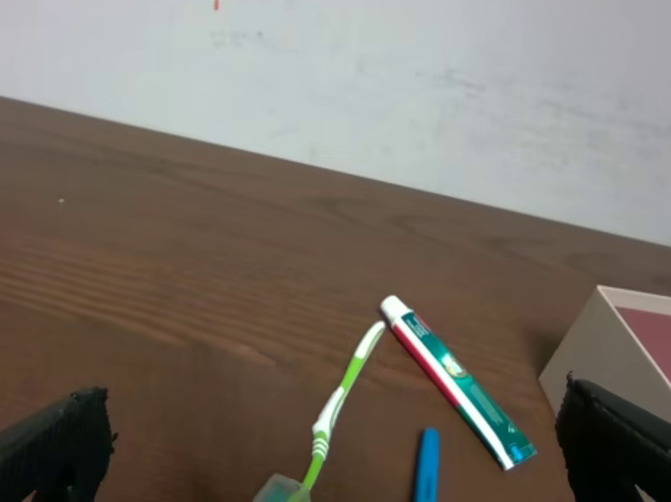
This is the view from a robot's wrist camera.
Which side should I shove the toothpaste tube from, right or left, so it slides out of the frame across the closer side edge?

left

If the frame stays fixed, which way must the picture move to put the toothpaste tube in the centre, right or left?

left

